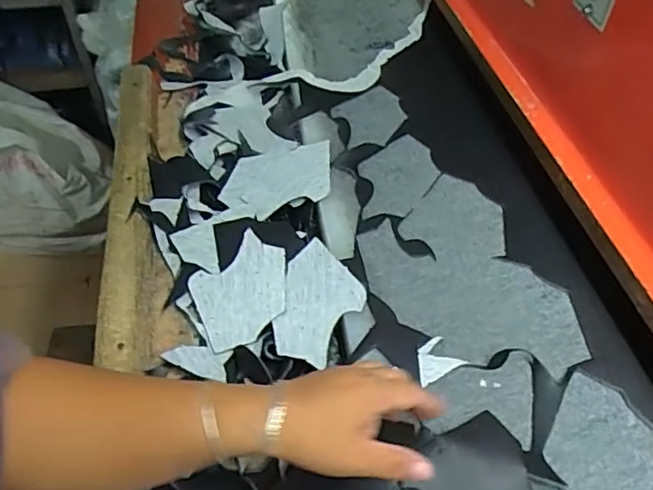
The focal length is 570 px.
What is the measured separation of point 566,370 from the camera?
20.65 inches

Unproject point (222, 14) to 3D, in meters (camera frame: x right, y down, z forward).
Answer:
(-0.168, -0.373, 0.929)

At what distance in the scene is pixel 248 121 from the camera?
0.762 metres

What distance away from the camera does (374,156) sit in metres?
0.714

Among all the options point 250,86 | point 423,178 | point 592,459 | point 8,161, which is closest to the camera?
point 592,459

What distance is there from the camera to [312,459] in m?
0.386

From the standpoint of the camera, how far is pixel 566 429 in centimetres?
48.8

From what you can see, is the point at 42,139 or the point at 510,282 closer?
the point at 510,282

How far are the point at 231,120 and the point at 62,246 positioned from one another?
3.743 feet

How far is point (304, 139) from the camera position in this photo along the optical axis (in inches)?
28.85

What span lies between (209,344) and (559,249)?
1.710ft

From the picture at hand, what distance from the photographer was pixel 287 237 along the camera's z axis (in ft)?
2.052

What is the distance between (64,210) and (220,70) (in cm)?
94.5

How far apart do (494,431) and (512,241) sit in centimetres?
36.0

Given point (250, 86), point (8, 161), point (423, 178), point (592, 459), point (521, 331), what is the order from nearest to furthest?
point (592, 459)
point (521, 331)
point (423, 178)
point (250, 86)
point (8, 161)

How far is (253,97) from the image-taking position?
810mm

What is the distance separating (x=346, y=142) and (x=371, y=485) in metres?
0.420

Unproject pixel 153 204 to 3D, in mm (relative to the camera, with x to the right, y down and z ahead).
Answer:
(-190, -44, 627)

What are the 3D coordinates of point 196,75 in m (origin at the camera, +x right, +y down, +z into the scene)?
(-0.186, -0.241, 0.817)

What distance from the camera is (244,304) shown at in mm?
587

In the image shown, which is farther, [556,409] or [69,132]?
[69,132]

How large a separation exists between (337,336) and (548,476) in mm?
223
